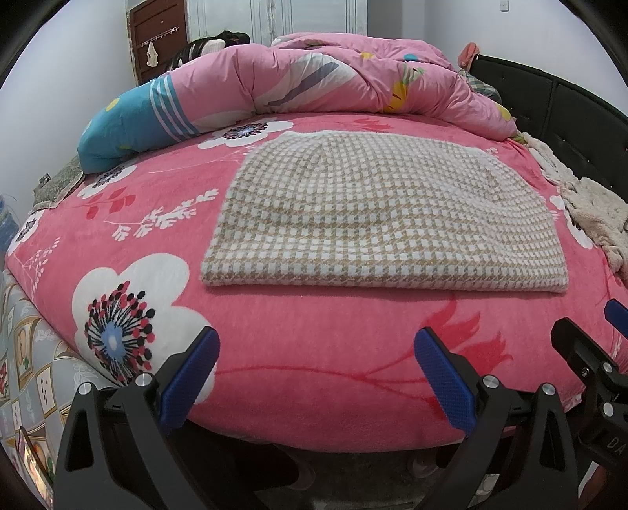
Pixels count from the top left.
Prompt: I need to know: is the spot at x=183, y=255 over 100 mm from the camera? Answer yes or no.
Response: Yes.

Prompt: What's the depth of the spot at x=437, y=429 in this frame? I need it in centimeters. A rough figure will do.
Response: It's roughly 14 cm from the lens.

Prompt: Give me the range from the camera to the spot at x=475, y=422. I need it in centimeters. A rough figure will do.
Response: 5 cm.

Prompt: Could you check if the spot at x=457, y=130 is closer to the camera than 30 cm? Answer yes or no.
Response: No.

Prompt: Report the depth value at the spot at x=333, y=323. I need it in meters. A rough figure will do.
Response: Looks like 0.19 m.

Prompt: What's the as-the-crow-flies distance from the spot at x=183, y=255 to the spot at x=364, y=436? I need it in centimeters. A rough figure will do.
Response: About 25 cm, straight-line.

